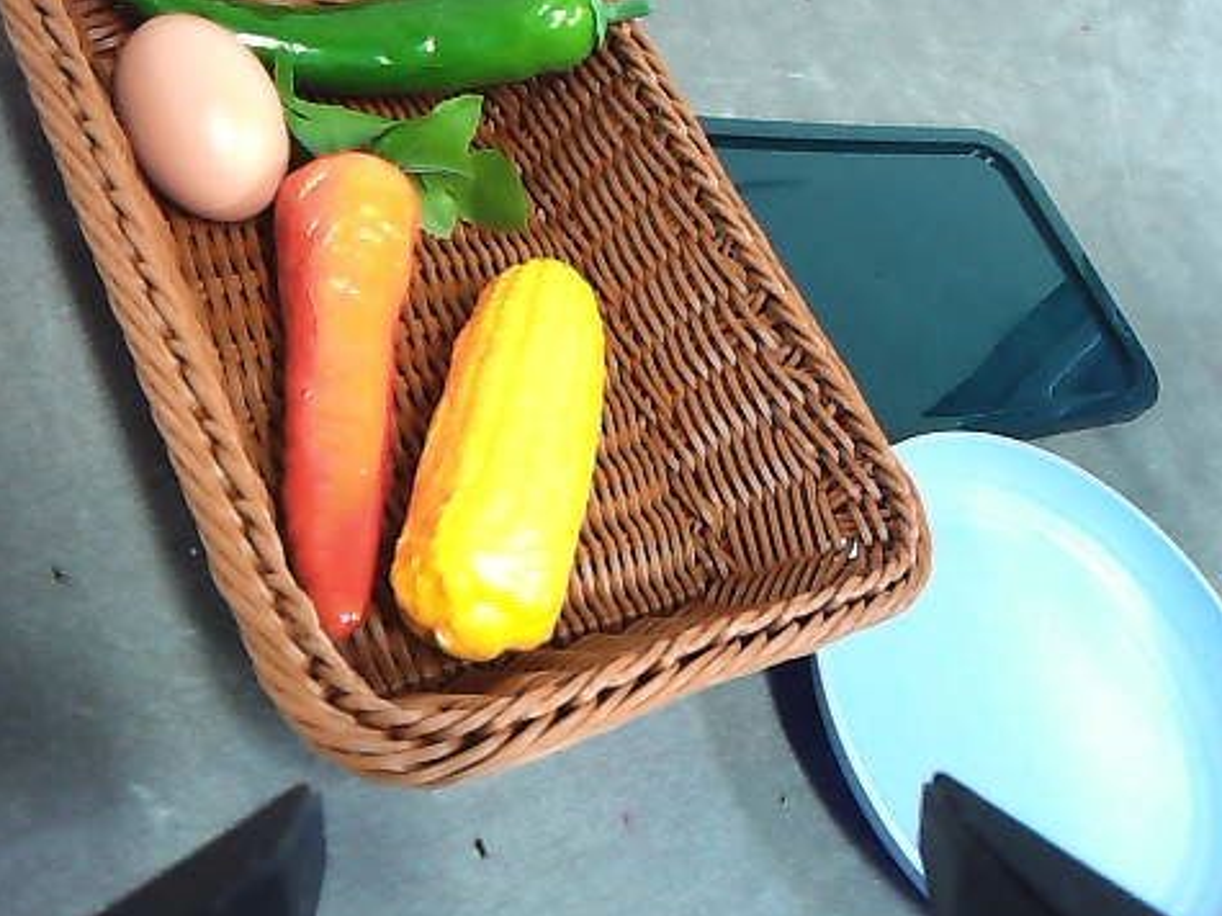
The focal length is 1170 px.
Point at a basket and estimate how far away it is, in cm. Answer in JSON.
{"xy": [773, 469], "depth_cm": 36.2}
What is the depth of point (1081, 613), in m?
0.45
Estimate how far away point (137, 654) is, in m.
0.29
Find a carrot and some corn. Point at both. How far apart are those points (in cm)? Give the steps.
Carrot: at (340, 364), depth: about 30.7 cm
Corn: at (505, 459), depth: about 29.5 cm
Offset in the image plane: about 5.1 cm
Depth offset = 30.7 - 29.5 = 1.2 cm
Distance = sqrt(offset in the image plane^2 + depth offset^2) = sqrt(5.1^2 + 1.2^2) = 5.2 cm
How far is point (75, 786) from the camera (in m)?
0.27
